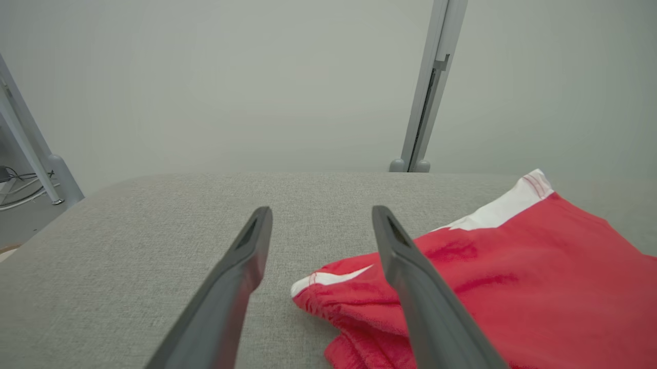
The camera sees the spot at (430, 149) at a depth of 701 mm.
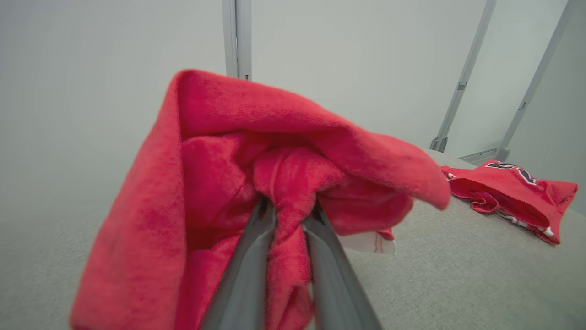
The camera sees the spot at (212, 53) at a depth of 568 mm.
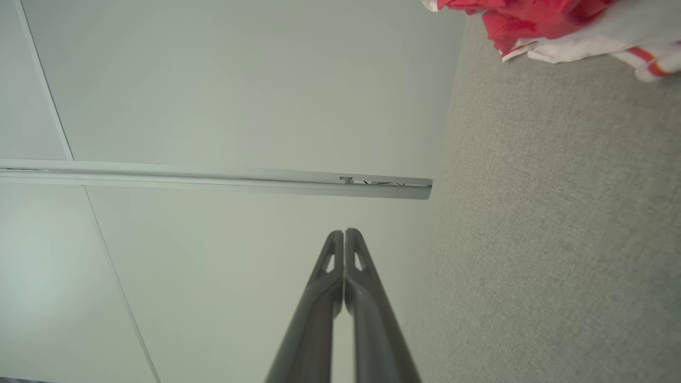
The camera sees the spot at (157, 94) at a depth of 652 mm.
